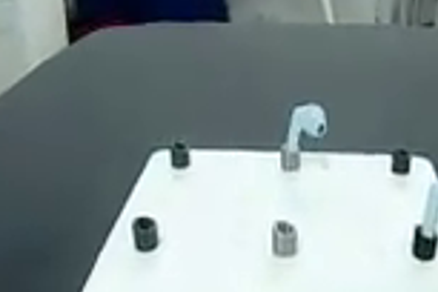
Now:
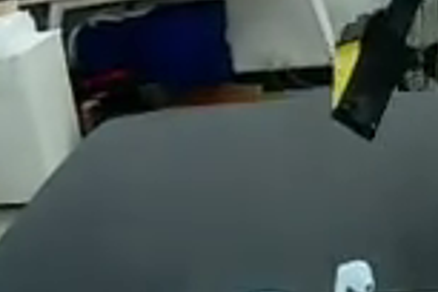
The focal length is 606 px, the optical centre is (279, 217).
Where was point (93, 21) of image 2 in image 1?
out of view
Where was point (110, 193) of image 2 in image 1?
[93, 77]
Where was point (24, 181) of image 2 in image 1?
hidden
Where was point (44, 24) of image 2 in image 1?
out of view
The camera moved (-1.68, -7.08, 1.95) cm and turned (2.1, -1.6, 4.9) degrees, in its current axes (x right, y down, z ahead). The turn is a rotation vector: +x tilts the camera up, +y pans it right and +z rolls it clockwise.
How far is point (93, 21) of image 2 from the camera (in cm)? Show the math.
Match in image 1: out of view, so can't triangulate
Estimated depth ≈ 262.8 cm
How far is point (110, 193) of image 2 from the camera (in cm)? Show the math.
Match in image 1: (93, 77)
Lens distortion: too large to triangulate
Estimated depth ≈ 49.6 cm
